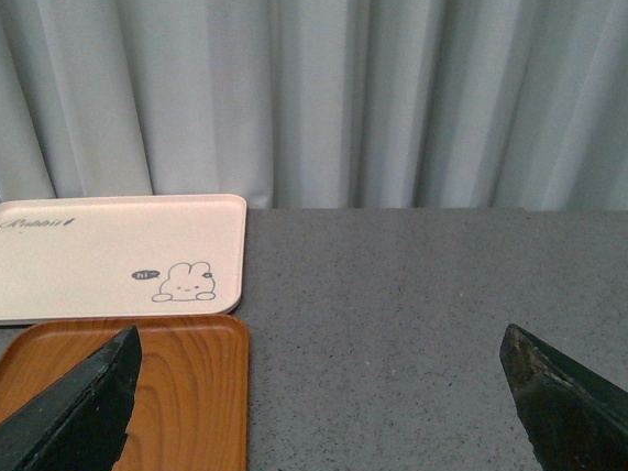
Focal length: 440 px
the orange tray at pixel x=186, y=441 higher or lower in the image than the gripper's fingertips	lower
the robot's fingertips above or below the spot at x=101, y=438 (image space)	above
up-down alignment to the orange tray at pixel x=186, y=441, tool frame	8.9 inches down
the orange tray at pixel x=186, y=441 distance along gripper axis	5.1 inches
